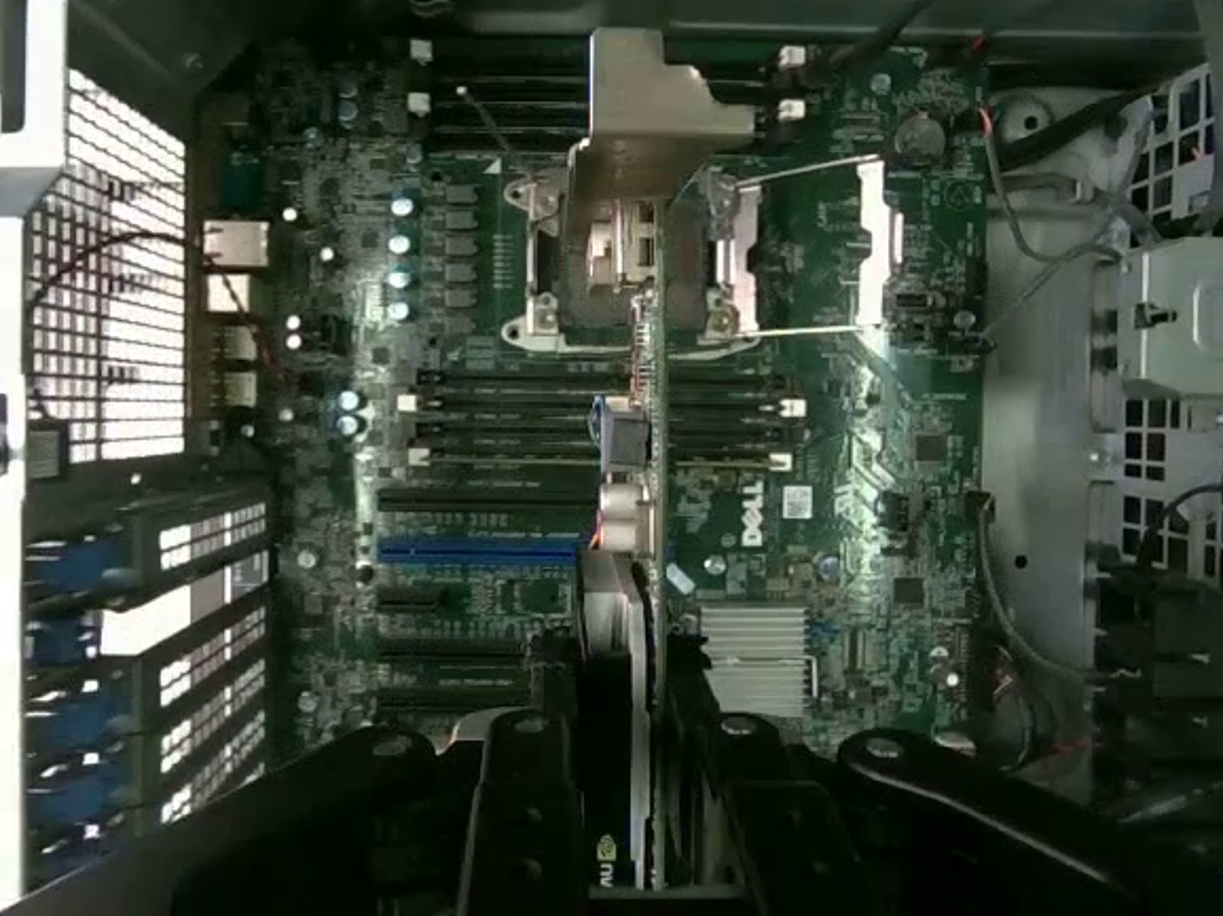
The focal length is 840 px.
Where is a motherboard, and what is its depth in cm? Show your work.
Location: (451, 375)
Edge pixels: (221, 397), (979, 394)
Size in pixels = √((979 − 221)² + (397 − 394)²) = 758 px
Physical size ≈ 29.9 cm
Distance = focal length × physical size / size in pixels = 840 × 29.9 / 758 = 33.1 cm
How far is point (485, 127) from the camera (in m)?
0.33
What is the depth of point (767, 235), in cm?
33.4
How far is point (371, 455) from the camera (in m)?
0.34
